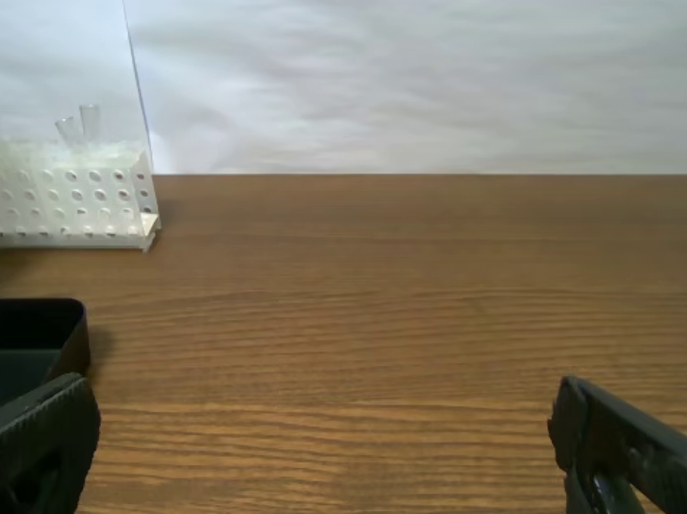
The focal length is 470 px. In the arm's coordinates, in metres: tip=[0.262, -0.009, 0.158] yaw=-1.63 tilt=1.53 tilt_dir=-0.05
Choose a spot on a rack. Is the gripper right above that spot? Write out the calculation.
Rack: pixel (53, 198)
Going straight down, the gripper lands: below the picture
Offset right in the picture ≈ -0.262 m
Offset up in the picture ≈ 0.336 m
Picture right, in the arm's axes = (cos(yaw), sin(yaw)) = (cos(-1.63), sin(-1.63)) = (-0.059, -0.998)
Picture up, in the arm's axes = (-sin(yaw), cos(yaw)) = (0.998, -0.059)
Move = offset right * picture right + offset up * picture up = -0.262 * (-0.059, -0.998) + 0.336 * (0.998, -0.059) = (0.351, 0.242) m
Goal = tip + move = (0.262, -0.009) + (0.351, 0.242) = (0.613, 0.233) m
Length of the move = sqrt(0.351^2 + 0.242^2) = 0.426 m
Lined up (within 0.02 m)? 0.426 >= 0.02, so no
